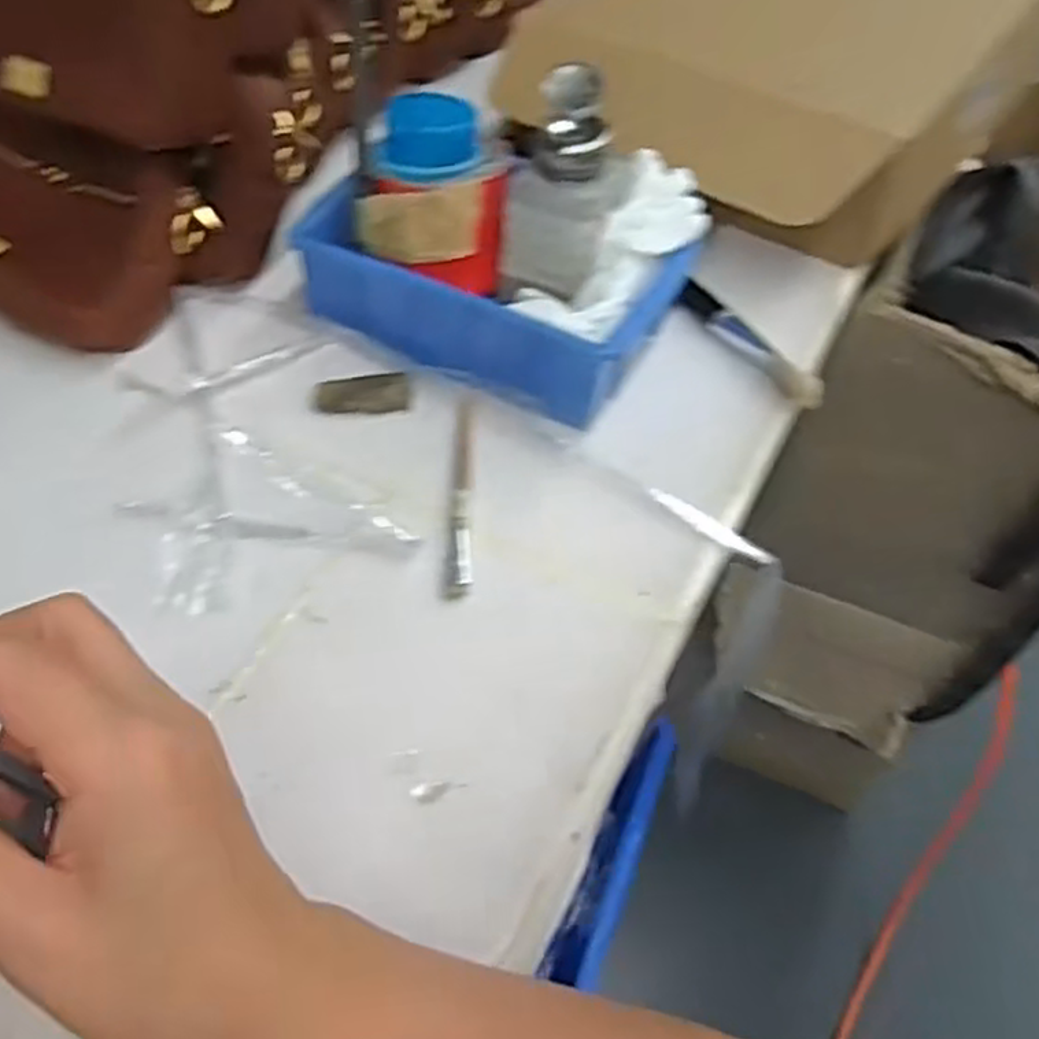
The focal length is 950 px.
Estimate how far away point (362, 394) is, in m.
0.52
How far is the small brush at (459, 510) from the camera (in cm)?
48.0
